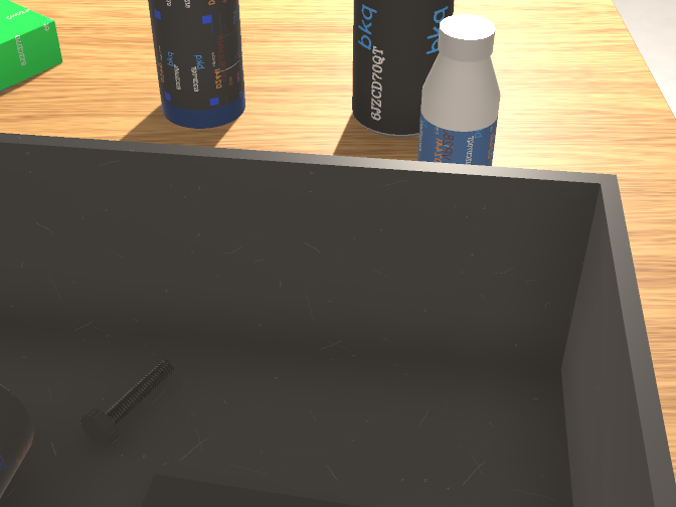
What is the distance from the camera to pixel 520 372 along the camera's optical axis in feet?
1.625

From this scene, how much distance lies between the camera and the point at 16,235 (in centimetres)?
48.1

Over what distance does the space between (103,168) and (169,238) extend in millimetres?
47

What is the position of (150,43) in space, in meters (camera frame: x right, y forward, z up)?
(-0.149, 0.776, 0.167)

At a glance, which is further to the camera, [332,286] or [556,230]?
[332,286]

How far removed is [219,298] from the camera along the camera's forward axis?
492mm

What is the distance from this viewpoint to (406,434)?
18.28 inches

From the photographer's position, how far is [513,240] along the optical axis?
17.65 inches

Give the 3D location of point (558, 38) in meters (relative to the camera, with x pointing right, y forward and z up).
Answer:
(0.180, 0.788, 0.175)

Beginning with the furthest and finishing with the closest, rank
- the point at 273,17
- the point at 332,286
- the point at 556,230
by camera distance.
the point at 273,17
the point at 332,286
the point at 556,230

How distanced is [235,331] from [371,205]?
0.111 m

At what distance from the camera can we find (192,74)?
652mm

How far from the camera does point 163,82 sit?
2.195 ft

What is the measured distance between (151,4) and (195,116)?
0.080 meters

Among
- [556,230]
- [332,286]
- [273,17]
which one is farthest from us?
[273,17]

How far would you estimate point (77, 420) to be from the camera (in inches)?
18.53

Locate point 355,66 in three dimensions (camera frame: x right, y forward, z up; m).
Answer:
(0.012, 0.657, 0.126)

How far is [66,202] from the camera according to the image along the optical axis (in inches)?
18.26

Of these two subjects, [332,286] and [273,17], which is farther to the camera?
[273,17]

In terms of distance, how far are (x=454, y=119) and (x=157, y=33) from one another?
22.7 cm

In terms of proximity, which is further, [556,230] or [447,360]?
[447,360]

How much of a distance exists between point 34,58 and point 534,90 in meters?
0.373

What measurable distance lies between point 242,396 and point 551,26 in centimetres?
47.1
